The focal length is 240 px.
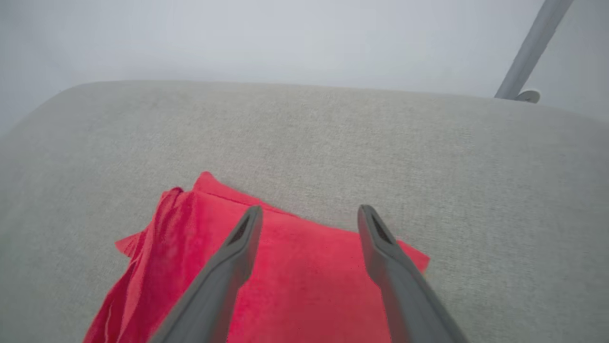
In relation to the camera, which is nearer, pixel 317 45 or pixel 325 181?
pixel 325 181

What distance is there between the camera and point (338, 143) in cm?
28.6

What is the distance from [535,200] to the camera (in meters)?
0.220

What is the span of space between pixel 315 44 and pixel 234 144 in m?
0.330

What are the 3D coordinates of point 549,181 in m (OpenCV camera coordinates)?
(0.255, 0.011, 0.232)

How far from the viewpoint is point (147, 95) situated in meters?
0.434

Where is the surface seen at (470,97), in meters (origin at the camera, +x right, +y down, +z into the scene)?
(0.241, -0.106, 0.331)

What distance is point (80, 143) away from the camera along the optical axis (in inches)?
14.11

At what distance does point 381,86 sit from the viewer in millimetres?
538

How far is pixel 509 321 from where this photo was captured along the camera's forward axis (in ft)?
0.533

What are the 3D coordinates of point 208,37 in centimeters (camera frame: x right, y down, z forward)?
(-22.7, -31.6, 54.5)

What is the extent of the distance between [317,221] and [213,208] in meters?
0.094

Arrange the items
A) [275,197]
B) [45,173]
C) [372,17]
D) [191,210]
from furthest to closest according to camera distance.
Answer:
[372,17] → [45,173] → [275,197] → [191,210]

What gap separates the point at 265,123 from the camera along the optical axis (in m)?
0.325

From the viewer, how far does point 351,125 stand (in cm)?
30.7

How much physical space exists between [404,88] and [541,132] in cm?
29.1

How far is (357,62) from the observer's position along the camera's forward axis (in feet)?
1.667

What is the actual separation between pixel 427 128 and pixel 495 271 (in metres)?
0.172

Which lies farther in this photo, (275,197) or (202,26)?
(202,26)

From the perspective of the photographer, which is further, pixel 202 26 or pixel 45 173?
pixel 202 26

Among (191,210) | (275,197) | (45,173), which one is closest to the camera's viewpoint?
(191,210)

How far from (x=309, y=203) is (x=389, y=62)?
0.406m
